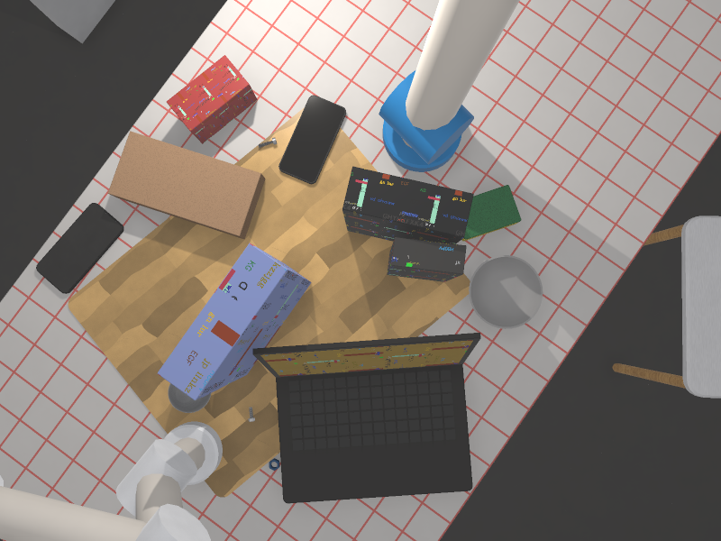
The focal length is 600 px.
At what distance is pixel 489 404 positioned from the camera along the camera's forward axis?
98.6cm

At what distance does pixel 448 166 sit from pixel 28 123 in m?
1.600

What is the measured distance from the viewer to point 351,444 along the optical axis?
970mm

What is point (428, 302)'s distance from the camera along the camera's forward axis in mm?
996

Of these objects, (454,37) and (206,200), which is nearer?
(454,37)

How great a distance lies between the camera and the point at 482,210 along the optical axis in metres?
0.977

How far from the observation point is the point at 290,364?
2.902ft

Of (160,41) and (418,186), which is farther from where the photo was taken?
(160,41)

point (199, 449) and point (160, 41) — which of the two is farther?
point (160, 41)

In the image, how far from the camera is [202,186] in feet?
3.190

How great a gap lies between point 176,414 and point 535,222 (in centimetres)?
67.6

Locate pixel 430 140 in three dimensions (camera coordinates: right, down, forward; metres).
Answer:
(0.103, -0.191, 0.883)

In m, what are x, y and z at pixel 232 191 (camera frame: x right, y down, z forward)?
(-0.208, -0.127, 0.971)

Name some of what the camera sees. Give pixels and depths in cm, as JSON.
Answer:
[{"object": "laptop", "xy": [372, 417], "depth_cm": 97.3}, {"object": "sponge", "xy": [491, 212], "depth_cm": 97.7}, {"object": "box", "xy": [213, 99], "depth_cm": 95.4}]

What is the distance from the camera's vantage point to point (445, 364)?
0.967 metres

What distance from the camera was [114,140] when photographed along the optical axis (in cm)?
196.8

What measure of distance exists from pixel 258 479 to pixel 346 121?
24.14 inches

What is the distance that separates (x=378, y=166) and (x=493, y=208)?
205 mm
